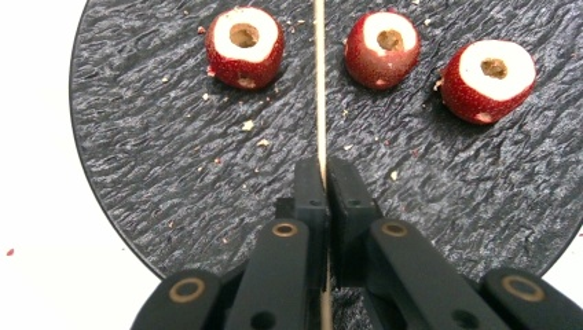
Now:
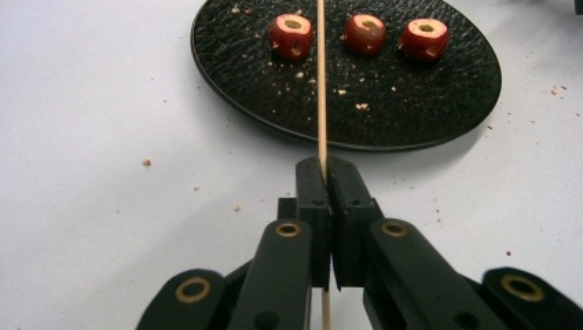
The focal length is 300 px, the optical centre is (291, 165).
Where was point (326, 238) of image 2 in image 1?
on the gripper
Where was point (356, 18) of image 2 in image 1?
[369, 23]
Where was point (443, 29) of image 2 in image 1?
[526, 79]
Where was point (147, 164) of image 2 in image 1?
[10, 252]
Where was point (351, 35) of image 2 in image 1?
[352, 56]
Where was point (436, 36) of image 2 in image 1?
[505, 97]
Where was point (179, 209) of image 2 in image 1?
out of view
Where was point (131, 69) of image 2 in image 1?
[14, 66]
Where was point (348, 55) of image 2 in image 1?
[344, 84]
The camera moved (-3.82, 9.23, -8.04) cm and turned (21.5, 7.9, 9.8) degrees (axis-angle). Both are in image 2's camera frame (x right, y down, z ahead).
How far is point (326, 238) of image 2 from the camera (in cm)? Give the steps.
Match in image 1: it moves with the camera, so can't triangulate
Depth by eye ≈ 7.9 cm
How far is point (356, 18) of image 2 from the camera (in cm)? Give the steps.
Match in image 1: (369, 23)
Lens distortion: small
Without the rotation = (369, 23) rotated by (-21.5, -7.9, -9.8) degrees = (307, 140)
Parallax in y = 140 - 18 = 122 px
Pixels from centre = 140 - 165 = -25 px
Depth = (focal length * move down - pixels from centre * move ahead) / parallax = (300 * 9.23 - (-25) * (-8.04)) / 122 = (2769 - 201) / 122 = 2568 / 122 = 21.0 cm
